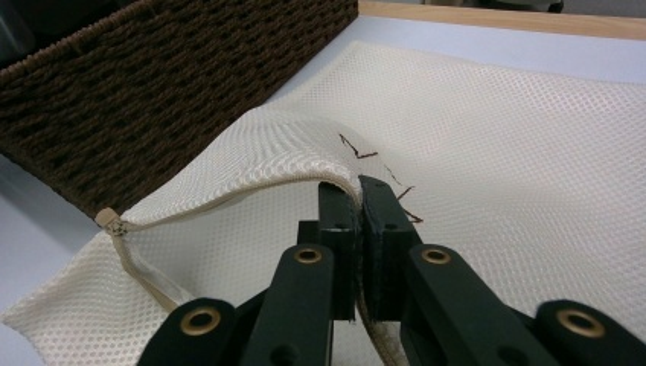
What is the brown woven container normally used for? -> Storing or carrying things
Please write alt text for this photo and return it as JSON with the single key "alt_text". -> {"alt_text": "Black gripper jaws holding the trimmed edge of a white mesh fabric item next to a brown woven basket"}
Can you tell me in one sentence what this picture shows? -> A black gripper is pinching the edge of a white mesh fabric item on a pale table, with a dark brown woven basket beside it.
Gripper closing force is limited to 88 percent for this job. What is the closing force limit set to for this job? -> 88 percent
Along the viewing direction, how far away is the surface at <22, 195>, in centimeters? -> 29.0 cm
